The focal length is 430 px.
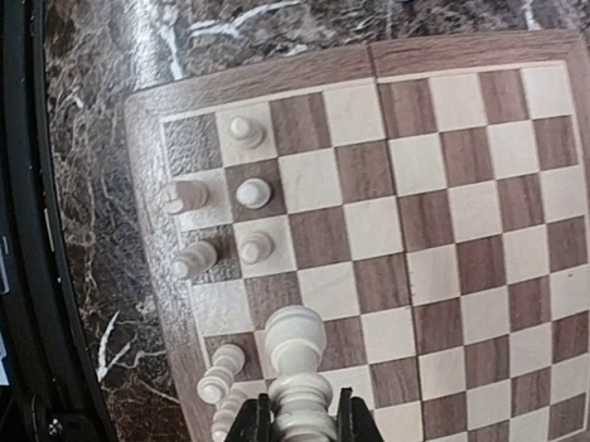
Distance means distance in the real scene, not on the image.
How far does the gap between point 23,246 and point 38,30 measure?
0.154m

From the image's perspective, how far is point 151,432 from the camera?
0.893 ft

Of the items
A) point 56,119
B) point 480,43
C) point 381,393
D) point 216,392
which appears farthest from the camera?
point 56,119

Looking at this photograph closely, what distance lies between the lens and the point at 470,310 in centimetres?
22.9

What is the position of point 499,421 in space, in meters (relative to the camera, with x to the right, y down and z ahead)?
(0.129, 0.129, 0.235)

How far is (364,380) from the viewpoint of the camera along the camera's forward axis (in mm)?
235

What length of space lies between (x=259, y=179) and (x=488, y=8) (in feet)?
0.607

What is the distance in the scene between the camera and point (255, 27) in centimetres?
24.5

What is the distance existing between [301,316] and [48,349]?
24.5 cm

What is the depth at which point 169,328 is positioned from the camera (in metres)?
0.238

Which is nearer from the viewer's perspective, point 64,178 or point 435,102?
point 435,102

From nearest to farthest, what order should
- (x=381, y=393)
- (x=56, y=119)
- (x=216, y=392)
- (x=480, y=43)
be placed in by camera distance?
(x=216, y=392) → (x=480, y=43) → (x=381, y=393) → (x=56, y=119)

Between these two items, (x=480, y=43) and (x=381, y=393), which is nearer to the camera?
(x=480, y=43)

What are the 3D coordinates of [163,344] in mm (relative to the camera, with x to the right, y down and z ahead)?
(-85, 81, 265)

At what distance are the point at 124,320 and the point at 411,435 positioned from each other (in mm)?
196

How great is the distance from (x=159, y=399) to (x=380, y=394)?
5.78 inches

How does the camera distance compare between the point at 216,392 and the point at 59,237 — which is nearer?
the point at 216,392

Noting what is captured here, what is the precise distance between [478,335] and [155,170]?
0.206 m

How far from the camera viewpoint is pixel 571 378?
0.231 meters

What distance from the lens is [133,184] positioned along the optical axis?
23.2 cm

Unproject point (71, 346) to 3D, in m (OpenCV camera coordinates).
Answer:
(-0.157, 0.090, 0.269)

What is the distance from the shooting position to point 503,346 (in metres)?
0.230

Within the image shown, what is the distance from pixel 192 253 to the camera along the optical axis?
8.08 inches
